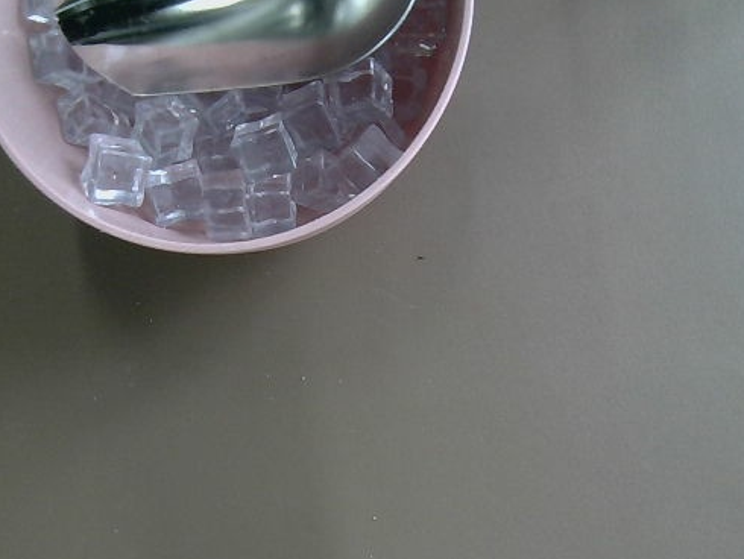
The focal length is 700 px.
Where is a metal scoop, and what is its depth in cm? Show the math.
Pixel: (158, 40)
Edges: (69, 40), (386, 40)
Size in pixels = 386 − 69 = 317 px
Real size ≈ 12.8 cm
Distance = focal length × real size / size in pixels = 700 × 12.8 / 317 = 28.3 cm
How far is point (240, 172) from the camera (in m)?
0.308
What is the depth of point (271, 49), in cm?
27.4
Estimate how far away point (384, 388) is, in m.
0.351
